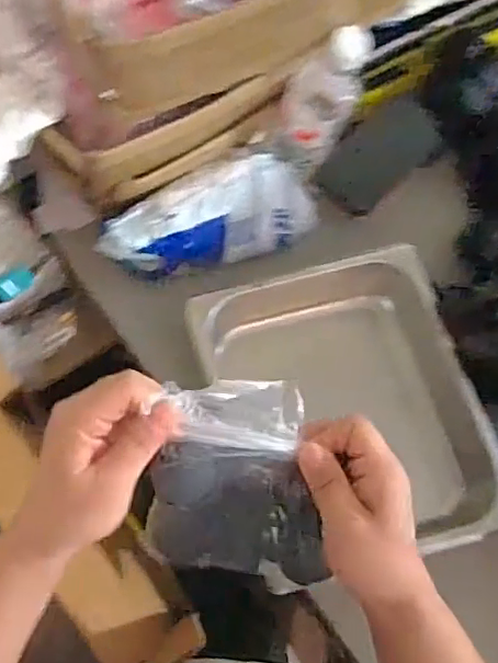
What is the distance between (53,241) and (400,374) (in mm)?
452

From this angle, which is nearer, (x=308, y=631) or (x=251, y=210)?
(x=308, y=631)

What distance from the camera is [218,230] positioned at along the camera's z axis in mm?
703

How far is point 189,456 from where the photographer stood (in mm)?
368

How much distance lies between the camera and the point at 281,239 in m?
0.76

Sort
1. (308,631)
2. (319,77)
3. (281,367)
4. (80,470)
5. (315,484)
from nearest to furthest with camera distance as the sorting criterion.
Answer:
(80,470), (315,484), (308,631), (319,77), (281,367)

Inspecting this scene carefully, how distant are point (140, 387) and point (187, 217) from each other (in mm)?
370

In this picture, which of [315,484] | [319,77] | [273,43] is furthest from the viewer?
[319,77]

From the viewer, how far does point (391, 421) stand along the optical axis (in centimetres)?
76.1

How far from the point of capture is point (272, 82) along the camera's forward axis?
66.2 centimetres

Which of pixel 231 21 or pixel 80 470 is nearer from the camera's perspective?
pixel 80 470

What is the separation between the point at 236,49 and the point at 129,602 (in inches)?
21.02

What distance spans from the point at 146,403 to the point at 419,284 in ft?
1.49

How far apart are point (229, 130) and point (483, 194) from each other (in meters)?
0.31

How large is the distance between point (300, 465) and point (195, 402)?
0.08 metres

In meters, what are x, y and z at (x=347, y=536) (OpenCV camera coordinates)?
(0.058, 0.125, 0.362)

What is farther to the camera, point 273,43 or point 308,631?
point 273,43

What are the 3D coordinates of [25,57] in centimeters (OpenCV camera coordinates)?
(-21.4, -25.4, 60.5)

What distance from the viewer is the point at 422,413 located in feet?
2.32

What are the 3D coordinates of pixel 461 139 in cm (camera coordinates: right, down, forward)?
(24.4, -21.6, 80.2)

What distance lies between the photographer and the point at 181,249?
26.67 inches

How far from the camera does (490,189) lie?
0.78 metres

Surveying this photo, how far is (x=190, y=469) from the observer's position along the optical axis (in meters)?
0.37
